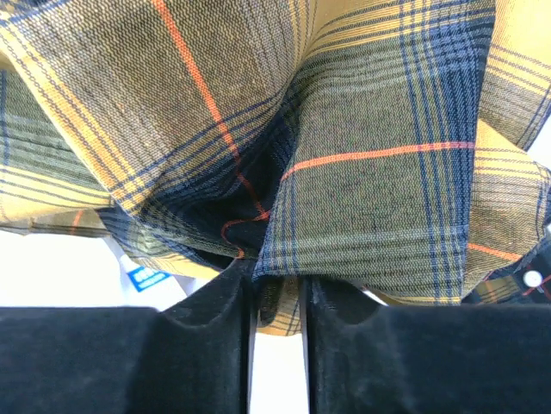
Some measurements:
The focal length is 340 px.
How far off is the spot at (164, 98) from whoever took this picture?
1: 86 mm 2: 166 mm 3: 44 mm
1
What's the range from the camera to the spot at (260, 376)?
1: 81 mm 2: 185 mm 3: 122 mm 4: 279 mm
4
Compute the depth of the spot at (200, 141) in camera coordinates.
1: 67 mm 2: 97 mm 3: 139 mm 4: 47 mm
2
